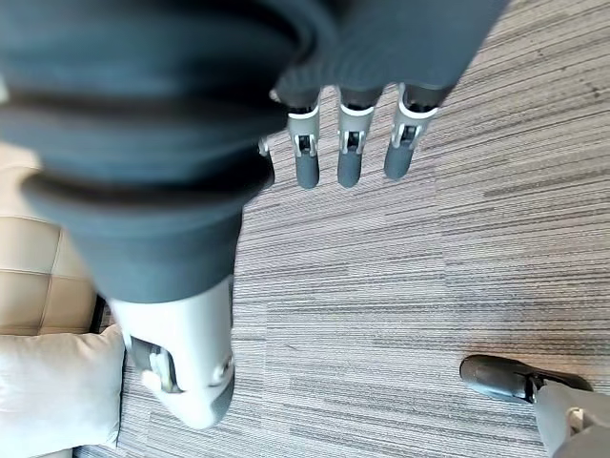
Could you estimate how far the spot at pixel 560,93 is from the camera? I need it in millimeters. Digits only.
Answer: 544
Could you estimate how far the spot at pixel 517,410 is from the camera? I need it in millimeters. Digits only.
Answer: 513
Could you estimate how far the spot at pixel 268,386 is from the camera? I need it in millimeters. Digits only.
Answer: 764
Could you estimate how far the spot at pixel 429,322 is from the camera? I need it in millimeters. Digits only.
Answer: 601
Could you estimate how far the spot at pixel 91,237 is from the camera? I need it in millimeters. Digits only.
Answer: 46
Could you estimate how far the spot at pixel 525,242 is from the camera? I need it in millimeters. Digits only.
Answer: 538
